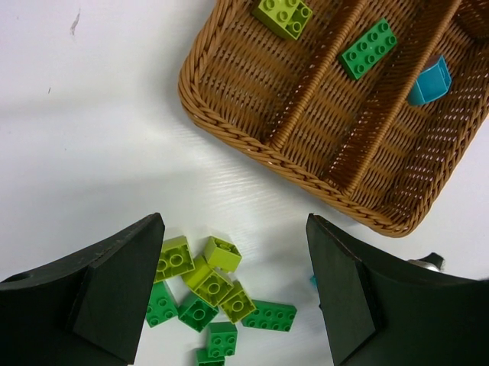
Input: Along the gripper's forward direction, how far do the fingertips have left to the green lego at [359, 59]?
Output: 22.0 centimeters.
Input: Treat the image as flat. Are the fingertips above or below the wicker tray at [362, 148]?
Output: Below.
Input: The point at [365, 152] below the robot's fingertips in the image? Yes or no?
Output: No.
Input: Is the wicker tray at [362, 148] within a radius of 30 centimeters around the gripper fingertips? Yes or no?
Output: Yes.
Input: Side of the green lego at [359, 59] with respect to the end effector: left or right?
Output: Right.
